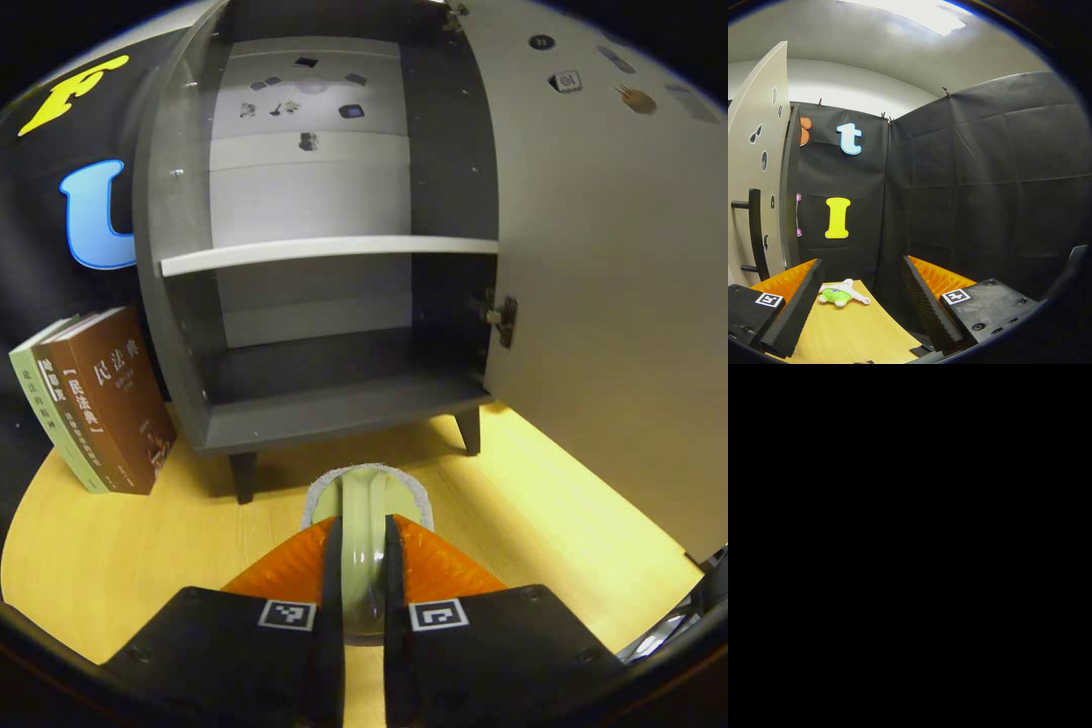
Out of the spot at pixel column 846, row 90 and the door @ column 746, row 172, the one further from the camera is the spot at pixel column 846, row 90.
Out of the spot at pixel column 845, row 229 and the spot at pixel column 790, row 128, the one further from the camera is the spot at pixel column 845, row 229.
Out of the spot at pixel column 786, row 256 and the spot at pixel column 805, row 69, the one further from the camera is the spot at pixel column 805, row 69.
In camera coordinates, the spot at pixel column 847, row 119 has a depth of 43.7 in.
